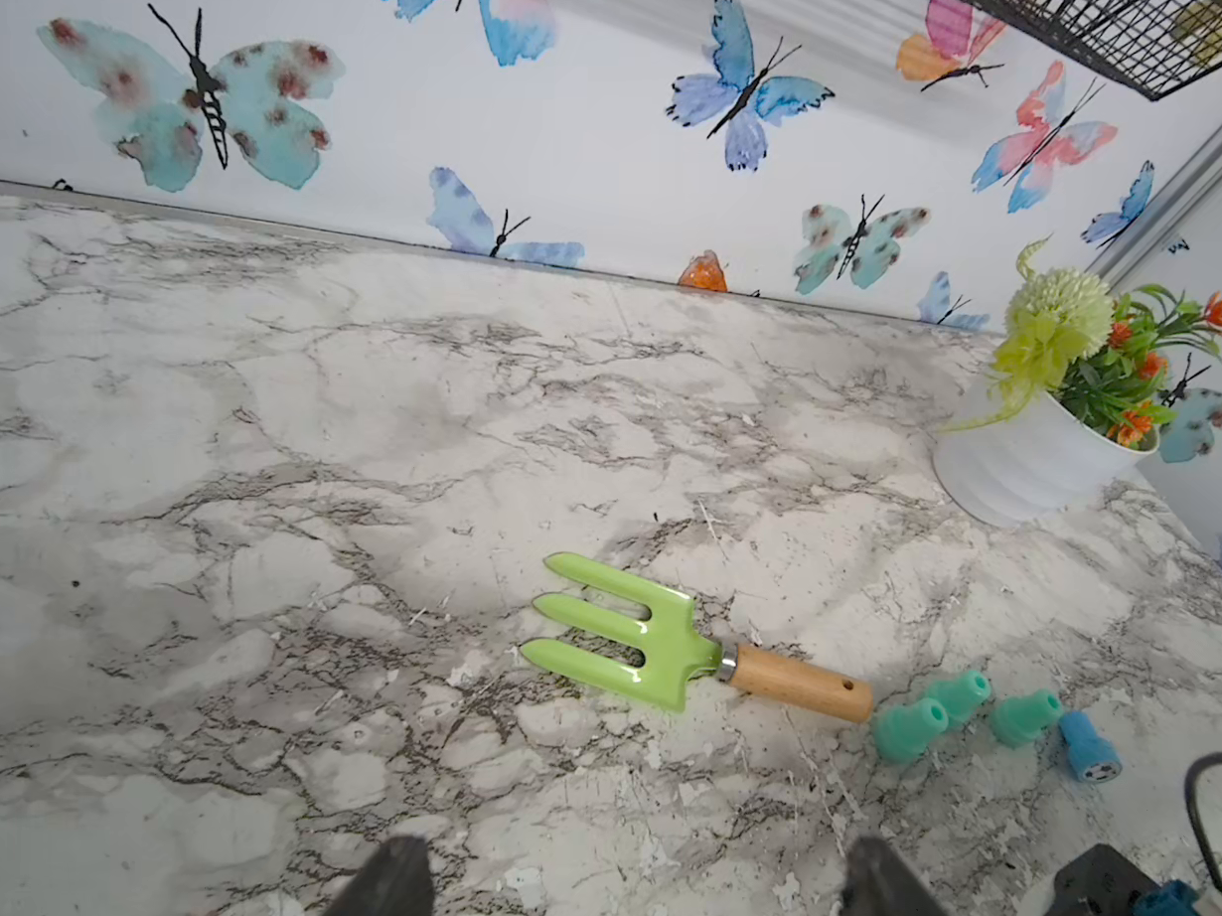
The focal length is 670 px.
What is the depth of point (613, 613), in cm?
36.1
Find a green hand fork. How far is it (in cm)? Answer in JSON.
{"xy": [682, 656], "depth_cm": 36.0}
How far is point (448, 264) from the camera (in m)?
0.492
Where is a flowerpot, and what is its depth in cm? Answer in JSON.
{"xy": [1019, 465], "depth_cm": 50.3}
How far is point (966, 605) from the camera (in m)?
0.483
